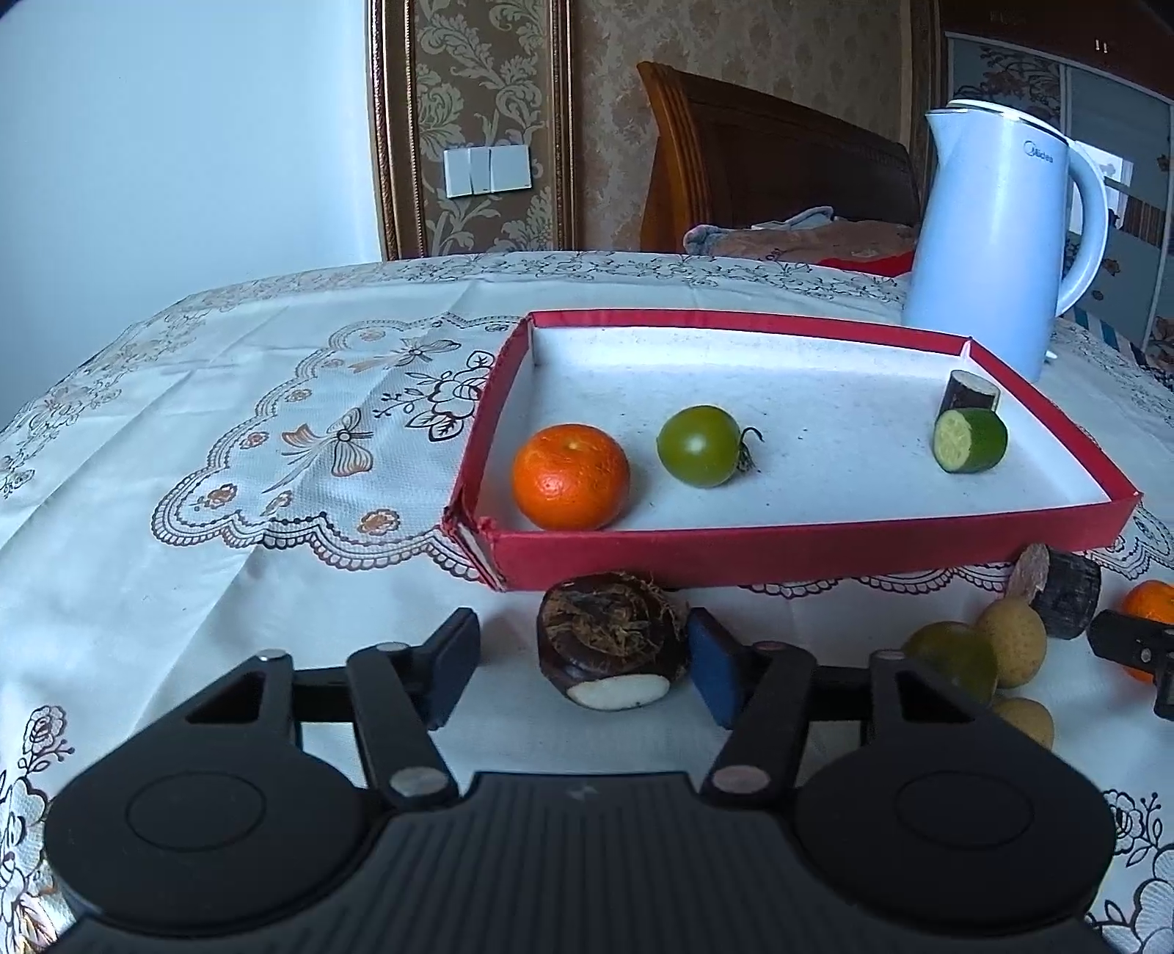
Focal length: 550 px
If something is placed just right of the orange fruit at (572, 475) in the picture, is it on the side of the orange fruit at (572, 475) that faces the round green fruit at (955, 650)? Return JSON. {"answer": "yes"}
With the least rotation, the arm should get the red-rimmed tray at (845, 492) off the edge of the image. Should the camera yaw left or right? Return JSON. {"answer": "left"}
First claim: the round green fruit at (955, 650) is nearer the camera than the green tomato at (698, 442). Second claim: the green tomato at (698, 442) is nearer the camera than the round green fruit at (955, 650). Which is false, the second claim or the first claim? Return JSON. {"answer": "the second claim"}
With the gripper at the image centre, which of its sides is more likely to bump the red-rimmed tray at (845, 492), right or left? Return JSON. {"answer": "right"}
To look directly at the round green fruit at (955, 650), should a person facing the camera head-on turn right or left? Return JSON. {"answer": "left"}
